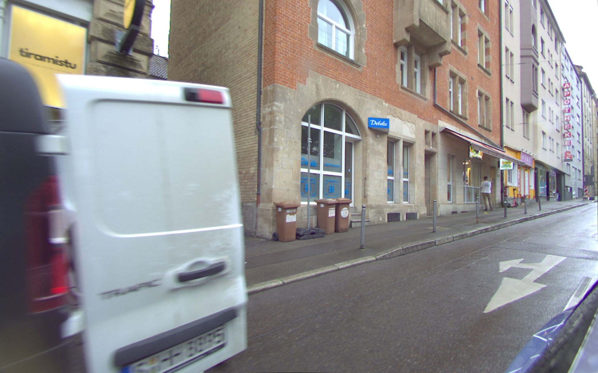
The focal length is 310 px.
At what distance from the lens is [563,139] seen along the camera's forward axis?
33332 mm

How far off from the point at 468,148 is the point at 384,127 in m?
7.85

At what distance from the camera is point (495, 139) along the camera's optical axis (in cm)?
1891

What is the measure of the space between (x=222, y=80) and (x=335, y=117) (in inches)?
439

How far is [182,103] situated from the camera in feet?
4.83

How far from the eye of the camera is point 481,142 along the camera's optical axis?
15.6m

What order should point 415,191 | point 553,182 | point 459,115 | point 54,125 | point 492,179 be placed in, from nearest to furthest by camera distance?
1. point 54,125
2. point 415,191
3. point 459,115
4. point 492,179
5. point 553,182

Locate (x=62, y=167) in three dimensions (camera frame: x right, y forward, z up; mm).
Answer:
(-922, 1224, 61)

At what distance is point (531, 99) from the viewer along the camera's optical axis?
23.4 m

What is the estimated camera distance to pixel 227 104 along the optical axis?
71.0 inches

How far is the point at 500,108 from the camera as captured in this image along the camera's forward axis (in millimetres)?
19647

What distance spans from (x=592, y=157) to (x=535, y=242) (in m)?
64.1

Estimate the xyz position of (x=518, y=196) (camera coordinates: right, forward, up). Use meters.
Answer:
(14.83, 20.52, -0.90)

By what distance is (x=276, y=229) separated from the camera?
7.55 m

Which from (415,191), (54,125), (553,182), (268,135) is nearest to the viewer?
(54,125)

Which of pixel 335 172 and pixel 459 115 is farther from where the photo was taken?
pixel 459 115

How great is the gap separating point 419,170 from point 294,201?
7418 millimetres

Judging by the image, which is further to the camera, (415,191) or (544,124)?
(544,124)

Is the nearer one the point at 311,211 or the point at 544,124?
the point at 311,211

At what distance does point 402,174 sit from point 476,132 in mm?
8141

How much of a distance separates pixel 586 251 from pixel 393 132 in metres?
6.19

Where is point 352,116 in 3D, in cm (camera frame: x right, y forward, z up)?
(190, 1020, 212)

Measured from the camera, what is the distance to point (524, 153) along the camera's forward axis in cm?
2218
